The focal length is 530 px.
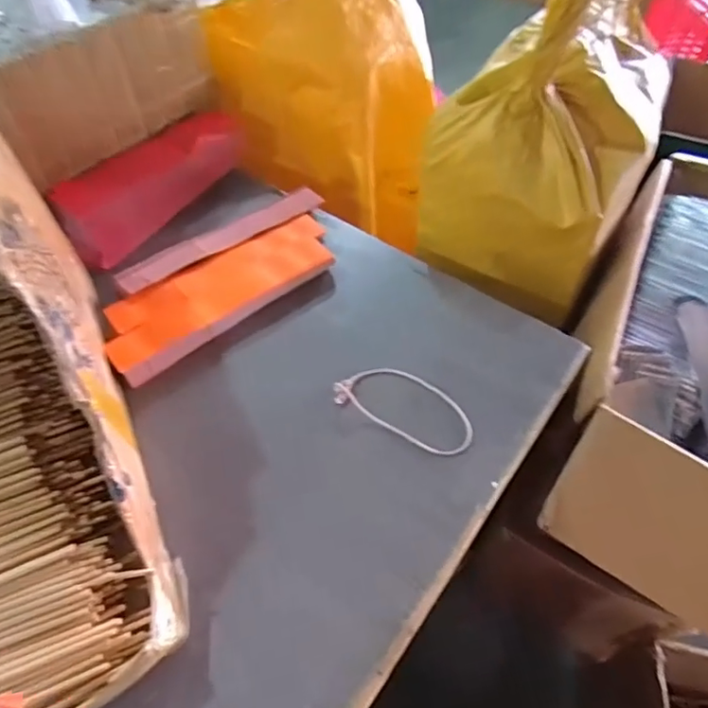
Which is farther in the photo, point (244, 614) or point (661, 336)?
point (661, 336)

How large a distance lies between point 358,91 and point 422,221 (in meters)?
0.264

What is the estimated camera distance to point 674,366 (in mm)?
645

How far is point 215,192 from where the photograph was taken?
0.766 m

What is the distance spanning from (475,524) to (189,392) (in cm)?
32.2

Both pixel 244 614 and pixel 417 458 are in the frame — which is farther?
pixel 417 458

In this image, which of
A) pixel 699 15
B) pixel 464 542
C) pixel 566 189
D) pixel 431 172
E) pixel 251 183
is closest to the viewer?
pixel 464 542

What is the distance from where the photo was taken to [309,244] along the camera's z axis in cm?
66.7

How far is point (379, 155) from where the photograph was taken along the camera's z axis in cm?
96.6

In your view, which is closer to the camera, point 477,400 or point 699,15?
point 477,400

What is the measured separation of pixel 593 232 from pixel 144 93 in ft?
2.032

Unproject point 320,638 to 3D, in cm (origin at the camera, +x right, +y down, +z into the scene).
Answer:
(-2.8, 23.8, 44.9)

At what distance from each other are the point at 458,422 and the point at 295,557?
0.208m

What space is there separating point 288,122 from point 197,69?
17.0 centimetres

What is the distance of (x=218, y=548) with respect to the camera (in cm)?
47.7

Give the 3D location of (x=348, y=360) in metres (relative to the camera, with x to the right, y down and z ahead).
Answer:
(-0.006, 0.007, 0.614)

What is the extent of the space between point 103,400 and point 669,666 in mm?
768

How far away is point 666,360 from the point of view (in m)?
0.653

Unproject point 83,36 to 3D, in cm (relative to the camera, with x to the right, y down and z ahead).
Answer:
(-32.1, -37.8, 63.6)

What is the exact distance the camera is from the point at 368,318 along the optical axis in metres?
0.653

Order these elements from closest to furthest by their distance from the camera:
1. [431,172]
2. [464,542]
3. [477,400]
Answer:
[464,542] → [477,400] → [431,172]

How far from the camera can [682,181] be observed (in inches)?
31.86

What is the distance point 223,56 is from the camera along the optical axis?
82.5cm
